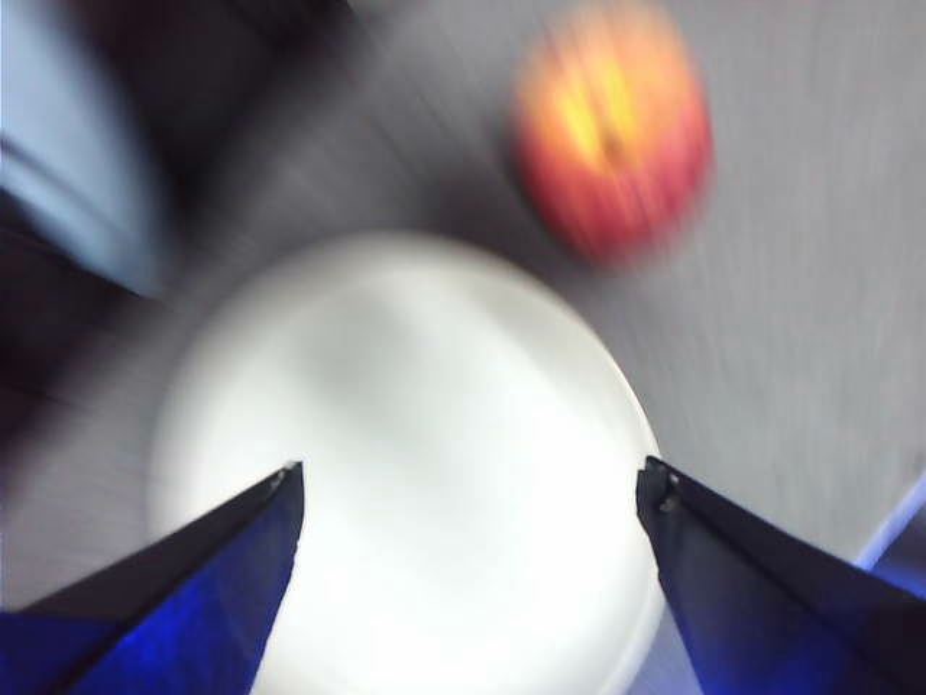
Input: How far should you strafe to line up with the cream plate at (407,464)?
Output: 2.9 cm left.
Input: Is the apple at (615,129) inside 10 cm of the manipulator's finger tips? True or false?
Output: false
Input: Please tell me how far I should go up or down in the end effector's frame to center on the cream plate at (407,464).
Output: Move 7.8 cm down.
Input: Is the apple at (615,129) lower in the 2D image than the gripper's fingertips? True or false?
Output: False.
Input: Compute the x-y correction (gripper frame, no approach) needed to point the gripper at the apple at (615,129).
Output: Move 5.0 cm right and 6.3 cm up.
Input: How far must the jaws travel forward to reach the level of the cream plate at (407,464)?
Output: Looks like 13.9 cm.
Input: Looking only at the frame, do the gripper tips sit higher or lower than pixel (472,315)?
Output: The gripper tips are lower in the frame.
